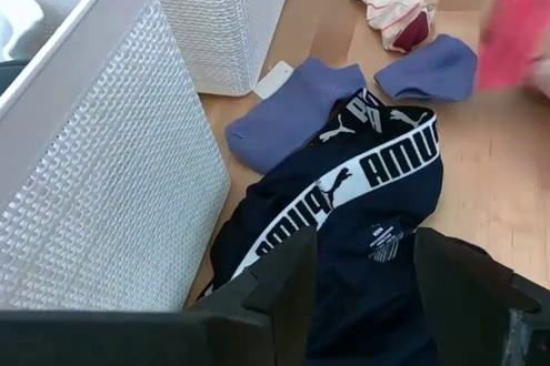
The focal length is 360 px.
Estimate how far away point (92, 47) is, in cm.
14.7
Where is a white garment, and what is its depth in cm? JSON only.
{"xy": [2, 12], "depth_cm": 22.2}
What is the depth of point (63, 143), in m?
0.143
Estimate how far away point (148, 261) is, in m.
0.222
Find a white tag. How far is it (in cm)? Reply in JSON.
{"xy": [273, 80], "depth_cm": 40.1}
